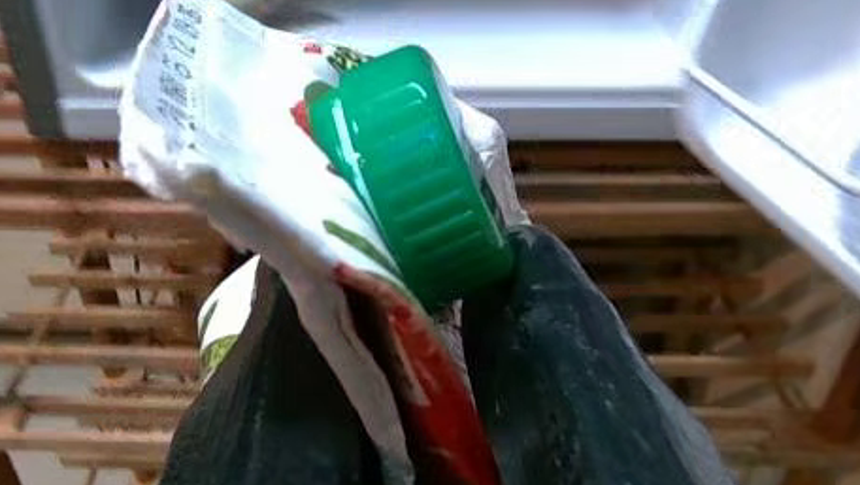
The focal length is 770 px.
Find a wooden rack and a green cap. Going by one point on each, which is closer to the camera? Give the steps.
Wooden rack: pixel (628, 193), depth ≈ 40.3 cm
Green cap: pixel (389, 133), depth ≈ 7.4 cm
Compare the depths: 7.4 < 40.3
Closer to the camera: green cap
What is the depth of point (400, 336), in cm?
6.7
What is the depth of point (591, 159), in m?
0.434
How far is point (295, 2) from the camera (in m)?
0.488
